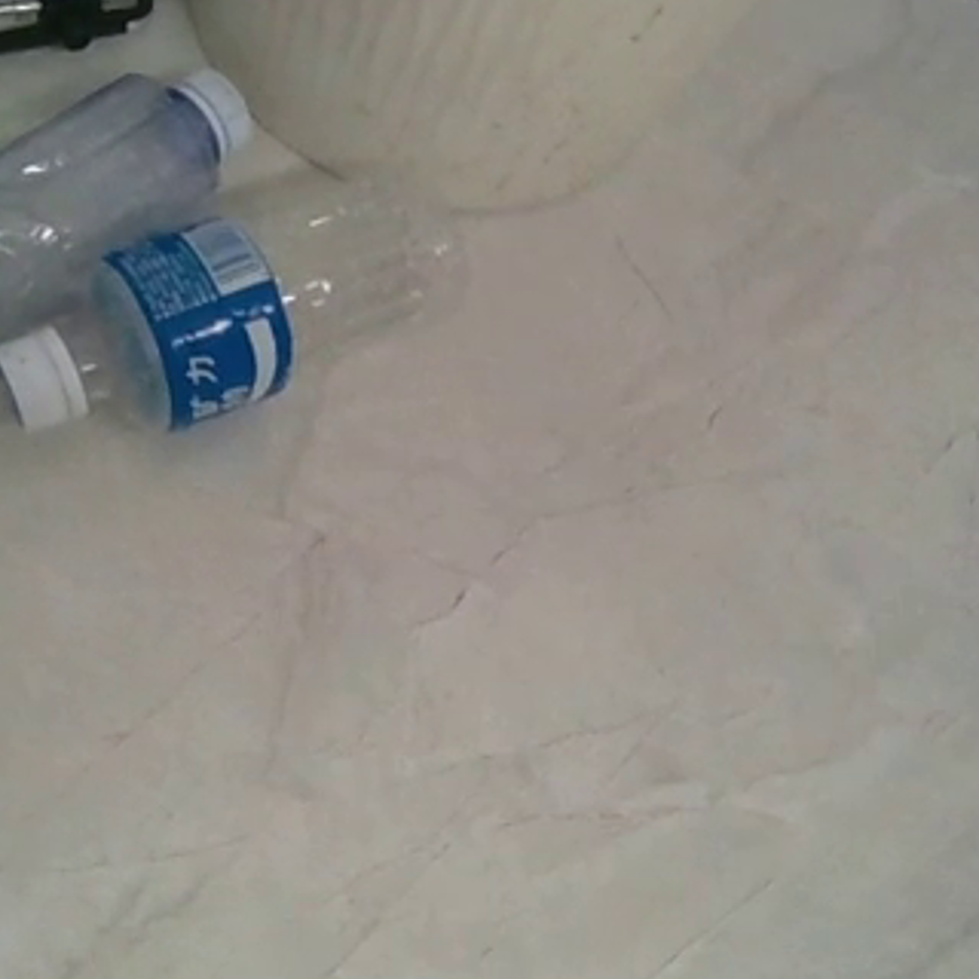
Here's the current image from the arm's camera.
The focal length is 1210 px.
Which side of the white-capped bottle @ x=209, y=322 do I nudge, right or left, so it ends up closer to the middle of the image? Format: JSON
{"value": "left"}
For the white-capped bottle @ x=209, y=322 to switch to the other side of the gripper, must it move left or right in the camera's view? Format: JSON
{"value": "right"}
